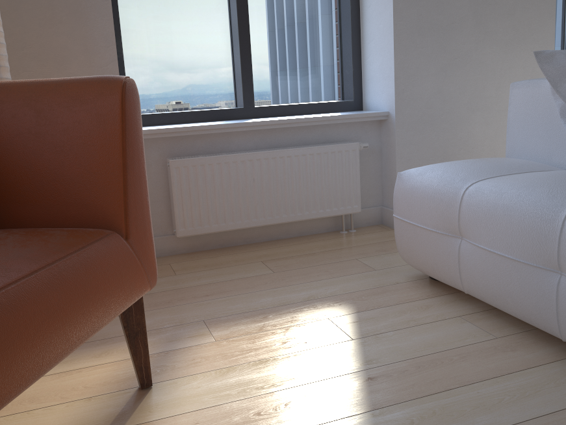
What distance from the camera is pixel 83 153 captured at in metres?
1.33

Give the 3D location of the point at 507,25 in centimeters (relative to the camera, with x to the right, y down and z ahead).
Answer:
(117, -98, 298)

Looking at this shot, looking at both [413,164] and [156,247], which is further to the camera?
[413,164]

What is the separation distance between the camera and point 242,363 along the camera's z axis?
161 cm

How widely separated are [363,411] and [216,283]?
1074 mm

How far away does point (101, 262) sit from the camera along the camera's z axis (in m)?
1.21

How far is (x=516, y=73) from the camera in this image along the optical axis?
3.05 meters

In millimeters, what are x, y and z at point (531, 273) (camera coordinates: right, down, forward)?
(680, 166, 1572)

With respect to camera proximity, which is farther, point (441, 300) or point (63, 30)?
point (63, 30)

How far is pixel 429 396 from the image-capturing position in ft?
4.55

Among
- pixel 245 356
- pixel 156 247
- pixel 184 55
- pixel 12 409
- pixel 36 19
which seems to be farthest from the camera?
pixel 184 55

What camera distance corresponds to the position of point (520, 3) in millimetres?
2982

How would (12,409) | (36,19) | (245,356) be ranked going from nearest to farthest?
(12,409)
(245,356)
(36,19)

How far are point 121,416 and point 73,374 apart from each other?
0.98 ft

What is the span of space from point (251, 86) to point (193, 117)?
0.34 metres

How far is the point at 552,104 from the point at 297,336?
4.14 ft

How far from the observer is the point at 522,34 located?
3020mm

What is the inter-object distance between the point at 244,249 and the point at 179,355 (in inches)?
43.3

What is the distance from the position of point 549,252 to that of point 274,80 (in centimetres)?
193

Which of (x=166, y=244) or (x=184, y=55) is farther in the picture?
(x=184, y=55)

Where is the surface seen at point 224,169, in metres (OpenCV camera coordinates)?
(-0.27, -0.20, 2.65)

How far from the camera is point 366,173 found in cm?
302

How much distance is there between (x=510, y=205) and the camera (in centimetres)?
164
